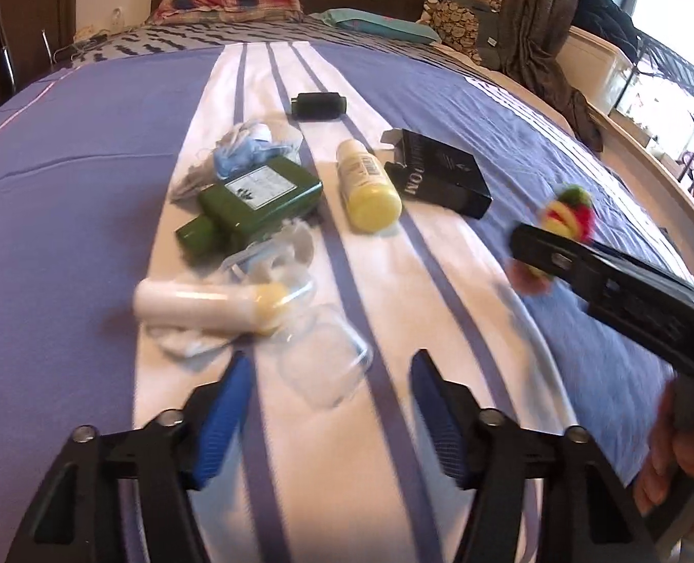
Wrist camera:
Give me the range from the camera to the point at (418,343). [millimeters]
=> 139mm
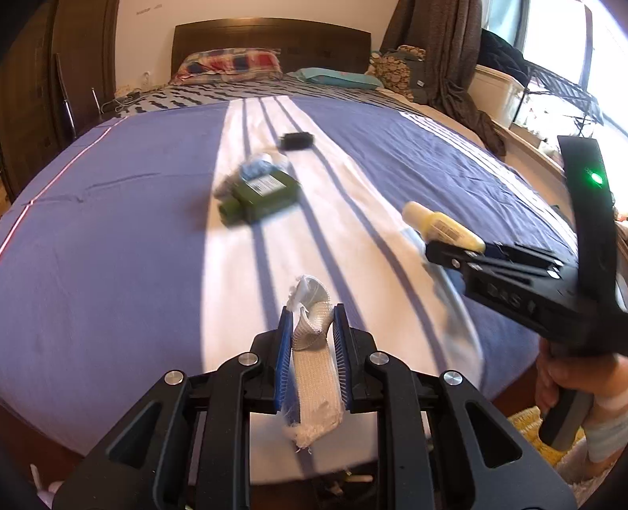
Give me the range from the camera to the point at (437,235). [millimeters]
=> 175mm
